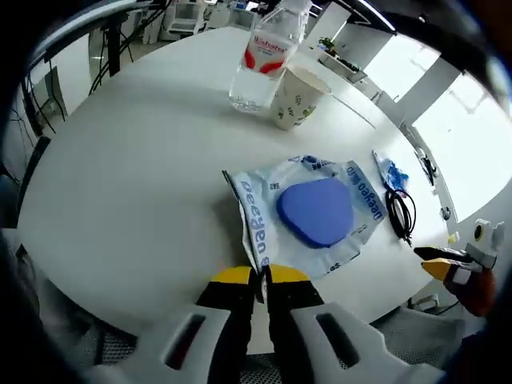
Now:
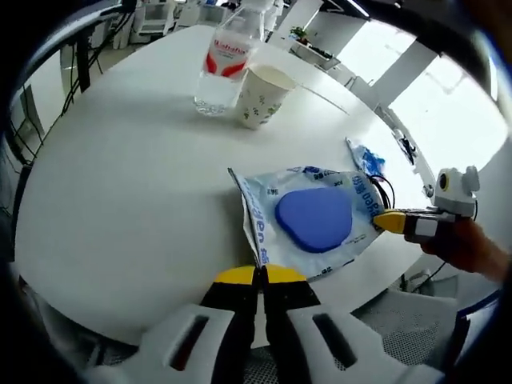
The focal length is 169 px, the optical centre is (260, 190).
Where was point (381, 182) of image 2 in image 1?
[403, 197]
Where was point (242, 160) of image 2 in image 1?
[274, 159]
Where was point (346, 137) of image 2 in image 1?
[372, 150]
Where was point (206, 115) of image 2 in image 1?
[239, 111]
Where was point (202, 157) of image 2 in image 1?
[234, 151]
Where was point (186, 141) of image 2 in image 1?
[218, 133]
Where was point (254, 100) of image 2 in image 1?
[289, 100]
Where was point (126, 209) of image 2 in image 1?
[147, 192]
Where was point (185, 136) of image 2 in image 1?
[217, 128]
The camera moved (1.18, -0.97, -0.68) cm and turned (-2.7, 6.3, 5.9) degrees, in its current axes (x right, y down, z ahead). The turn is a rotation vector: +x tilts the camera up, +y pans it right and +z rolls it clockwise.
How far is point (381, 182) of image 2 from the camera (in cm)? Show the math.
Match in image 1: (403, 197)
Lens distortion: too large to triangulate
Estimated depth ≈ 37.8 cm
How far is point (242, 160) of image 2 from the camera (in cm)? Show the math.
Match in image 1: (274, 159)
Lens distortion: small
With the camera's turn undone = (274, 159) rotated by (2.7, -6.3, -5.9) degrees = (252, 150)
Disparity in x = 252 − 242 = 10 px
Pixels from centre = 252 − 260 = -8 px
Depth = (focal length × move right − pixels from centre × move ahead) ÷ disparity = (169 × 1.18 − (-8) × (-0.68)) ÷ 10 = (199.42 − 5.44) ÷ 10 = 193.98 ÷ 10 = 19.4 cm
